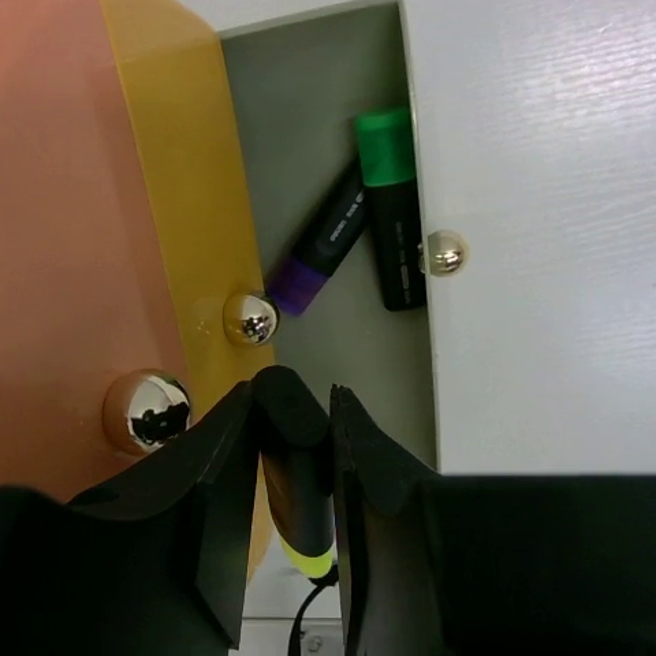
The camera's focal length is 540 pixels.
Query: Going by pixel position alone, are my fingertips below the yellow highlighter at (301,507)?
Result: No.
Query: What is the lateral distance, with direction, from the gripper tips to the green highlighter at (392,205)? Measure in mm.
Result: About 44mm to the right.
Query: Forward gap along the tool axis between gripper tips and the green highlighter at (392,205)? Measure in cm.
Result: It's 12.8cm.
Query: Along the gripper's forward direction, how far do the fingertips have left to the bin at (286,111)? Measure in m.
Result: Approx. 0.168m.
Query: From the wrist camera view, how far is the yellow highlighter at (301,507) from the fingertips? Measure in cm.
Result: Around 3.0cm to the yellow highlighter at (301,507).
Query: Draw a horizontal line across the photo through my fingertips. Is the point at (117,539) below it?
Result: Yes.
